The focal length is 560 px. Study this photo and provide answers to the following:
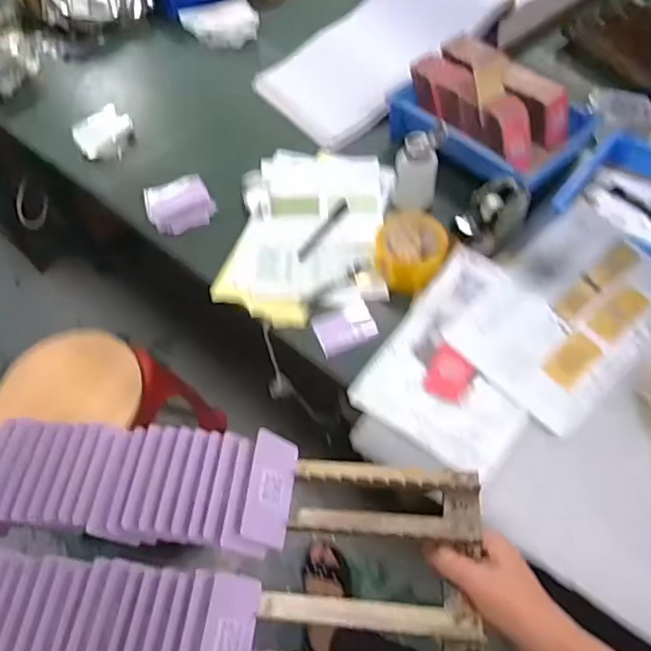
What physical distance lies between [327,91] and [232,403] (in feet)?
2.901

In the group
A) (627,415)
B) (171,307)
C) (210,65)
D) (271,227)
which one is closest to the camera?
(627,415)

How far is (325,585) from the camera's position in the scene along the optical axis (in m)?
1.219

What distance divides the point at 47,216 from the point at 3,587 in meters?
1.399

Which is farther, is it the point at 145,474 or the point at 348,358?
the point at 348,358

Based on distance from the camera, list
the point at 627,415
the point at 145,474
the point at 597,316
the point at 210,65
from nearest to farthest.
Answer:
the point at 145,474, the point at 627,415, the point at 597,316, the point at 210,65

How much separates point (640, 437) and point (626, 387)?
66 mm

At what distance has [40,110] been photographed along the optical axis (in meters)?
1.130

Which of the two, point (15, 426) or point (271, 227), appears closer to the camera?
point (15, 426)

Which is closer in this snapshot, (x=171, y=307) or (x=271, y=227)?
(x=271, y=227)

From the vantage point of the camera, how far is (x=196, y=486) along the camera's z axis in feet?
1.487

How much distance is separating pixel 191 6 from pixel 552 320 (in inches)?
39.64

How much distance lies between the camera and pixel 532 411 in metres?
0.728

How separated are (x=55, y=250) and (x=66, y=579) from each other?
58.63 inches

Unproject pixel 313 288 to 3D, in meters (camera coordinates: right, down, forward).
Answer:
(-0.018, -0.056, 0.853)

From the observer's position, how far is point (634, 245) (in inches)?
30.07

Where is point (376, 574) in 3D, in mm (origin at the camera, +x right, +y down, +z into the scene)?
(120, 583, 1304)

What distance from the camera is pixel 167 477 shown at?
18.04 inches

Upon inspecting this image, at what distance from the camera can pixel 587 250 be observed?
0.768 meters

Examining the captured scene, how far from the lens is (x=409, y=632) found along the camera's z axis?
0.428 metres

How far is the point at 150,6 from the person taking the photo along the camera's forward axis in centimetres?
123.7

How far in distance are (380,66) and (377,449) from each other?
73.3 centimetres

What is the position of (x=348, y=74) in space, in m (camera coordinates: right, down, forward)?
(0.044, -0.486, 1.081)
